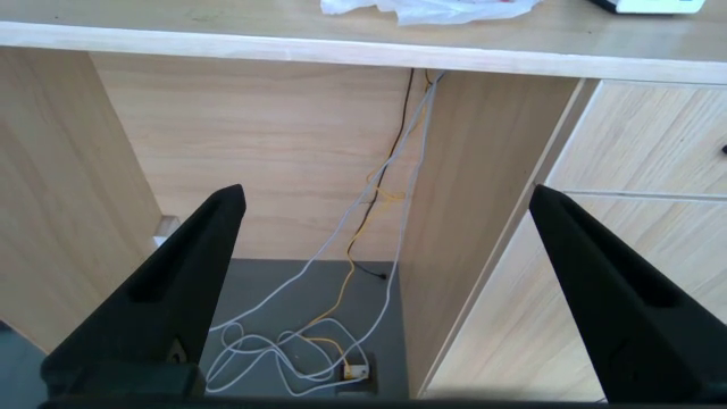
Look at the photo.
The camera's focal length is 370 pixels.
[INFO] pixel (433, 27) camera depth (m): 0.301
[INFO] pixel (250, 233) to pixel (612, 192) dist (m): 1.019
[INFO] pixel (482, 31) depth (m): 0.309
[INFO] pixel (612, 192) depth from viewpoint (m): 0.406
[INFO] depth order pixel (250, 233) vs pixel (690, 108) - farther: pixel (250, 233)
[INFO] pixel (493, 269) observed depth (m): 0.514
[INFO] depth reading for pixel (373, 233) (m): 1.197
